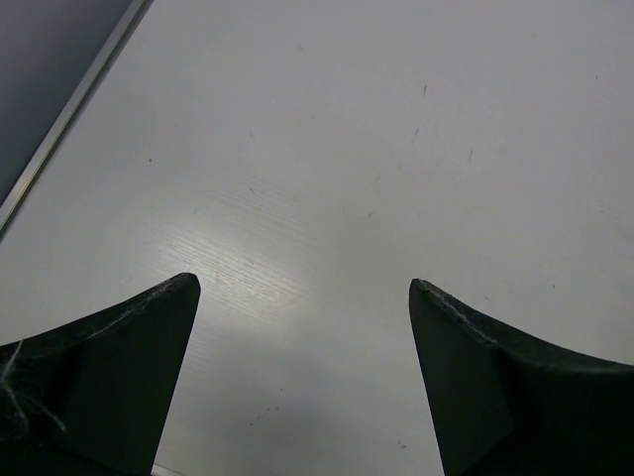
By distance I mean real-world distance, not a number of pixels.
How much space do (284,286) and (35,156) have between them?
0.256 m

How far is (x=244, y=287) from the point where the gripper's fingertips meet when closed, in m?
0.211

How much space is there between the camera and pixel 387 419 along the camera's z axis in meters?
0.344

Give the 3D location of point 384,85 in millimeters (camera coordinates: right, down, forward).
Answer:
(73, -167, 415)

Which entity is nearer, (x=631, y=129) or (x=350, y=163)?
(x=350, y=163)

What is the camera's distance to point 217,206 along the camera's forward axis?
0.362 metres

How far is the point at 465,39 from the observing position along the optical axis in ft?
1.453

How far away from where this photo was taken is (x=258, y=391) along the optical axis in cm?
33.4

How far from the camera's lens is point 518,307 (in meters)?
0.384

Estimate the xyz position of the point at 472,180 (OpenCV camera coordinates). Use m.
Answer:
(0.162, -0.064, 0.406)

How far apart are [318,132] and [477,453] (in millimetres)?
347

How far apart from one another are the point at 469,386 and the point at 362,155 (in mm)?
327

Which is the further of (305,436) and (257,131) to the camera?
(257,131)

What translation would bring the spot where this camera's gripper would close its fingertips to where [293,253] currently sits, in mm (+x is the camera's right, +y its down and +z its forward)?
(-16, -6, 213)

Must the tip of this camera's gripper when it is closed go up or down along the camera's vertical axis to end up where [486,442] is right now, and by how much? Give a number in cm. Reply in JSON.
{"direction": "down", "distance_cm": 2.5}

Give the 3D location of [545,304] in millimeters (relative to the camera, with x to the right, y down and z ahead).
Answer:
(230, 64, 389)

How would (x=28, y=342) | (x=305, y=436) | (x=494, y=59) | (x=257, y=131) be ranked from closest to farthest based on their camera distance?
(x=28, y=342)
(x=305, y=436)
(x=257, y=131)
(x=494, y=59)

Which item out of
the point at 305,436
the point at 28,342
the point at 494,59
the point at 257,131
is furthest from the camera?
the point at 494,59

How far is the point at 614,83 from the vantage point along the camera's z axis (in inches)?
18.18

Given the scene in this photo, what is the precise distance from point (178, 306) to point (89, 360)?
0.051m

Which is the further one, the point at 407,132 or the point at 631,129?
the point at 631,129

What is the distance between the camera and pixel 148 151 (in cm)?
36.4

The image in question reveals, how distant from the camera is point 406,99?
41.5cm

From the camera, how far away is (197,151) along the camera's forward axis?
14.58 inches

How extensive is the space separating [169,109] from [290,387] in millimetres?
284

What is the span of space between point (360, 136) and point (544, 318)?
261mm

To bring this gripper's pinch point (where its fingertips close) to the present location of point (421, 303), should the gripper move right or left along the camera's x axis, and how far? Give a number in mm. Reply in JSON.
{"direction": "right", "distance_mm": 41}
